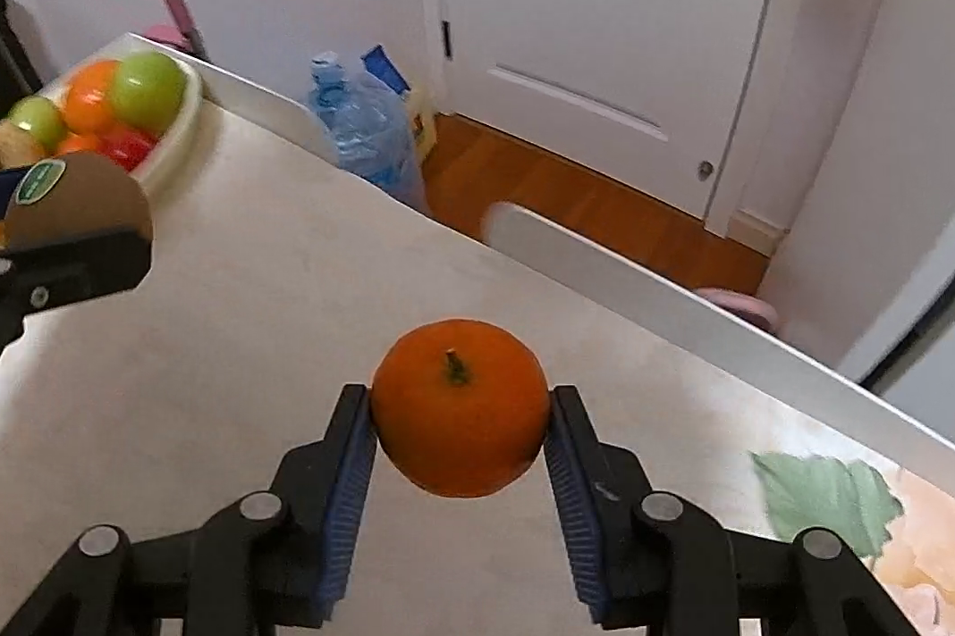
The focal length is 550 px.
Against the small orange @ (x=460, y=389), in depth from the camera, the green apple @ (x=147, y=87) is farther.
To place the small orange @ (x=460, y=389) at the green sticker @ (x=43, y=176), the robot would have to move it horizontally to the left in the image.
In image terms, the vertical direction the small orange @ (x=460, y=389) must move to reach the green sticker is up.
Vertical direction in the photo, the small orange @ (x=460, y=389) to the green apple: up.
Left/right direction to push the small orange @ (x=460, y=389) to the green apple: left.
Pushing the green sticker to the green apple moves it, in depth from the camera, farther
